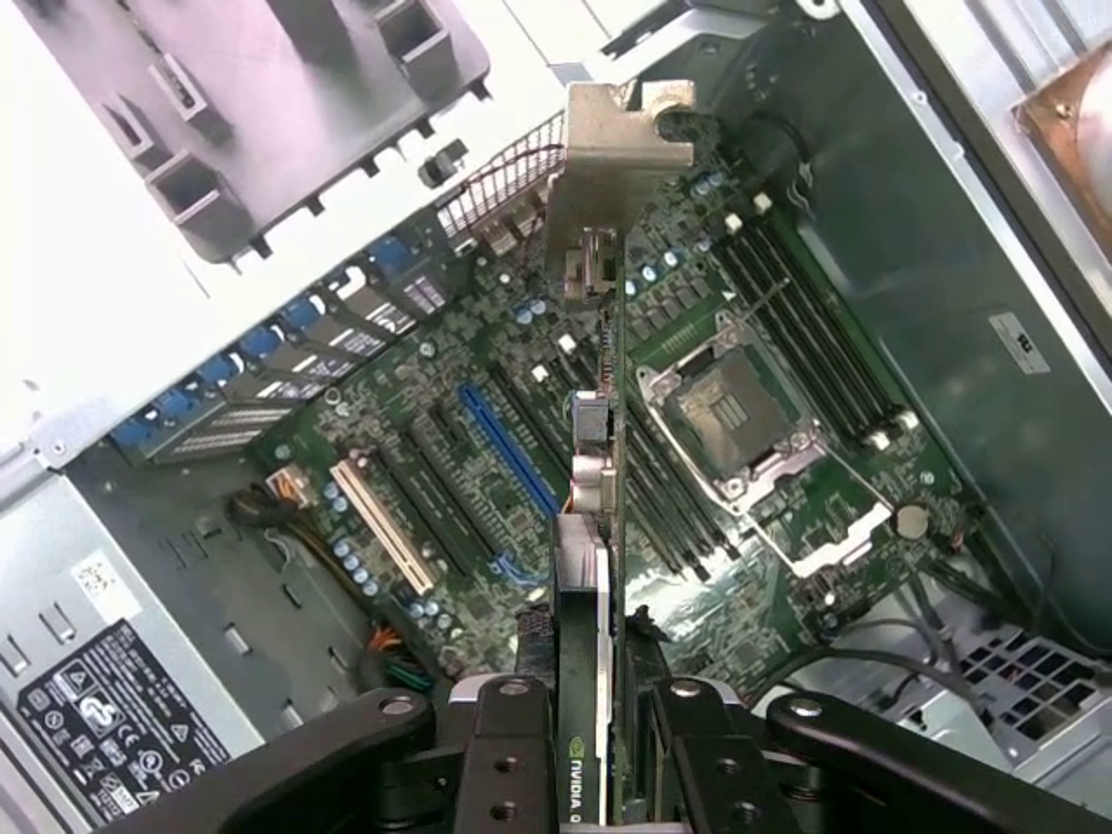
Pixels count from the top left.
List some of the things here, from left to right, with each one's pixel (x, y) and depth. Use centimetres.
gray plastic panel: [233, 115]; 39.6 cm
gray plastic panel: [282, 638]; 30.2 cm
green motherboard: [442, 464]; 39.0 cm
computer processor: [728, 409]; 39.3 cm
copper heatsink: [1053, 117]; 41.5 cm

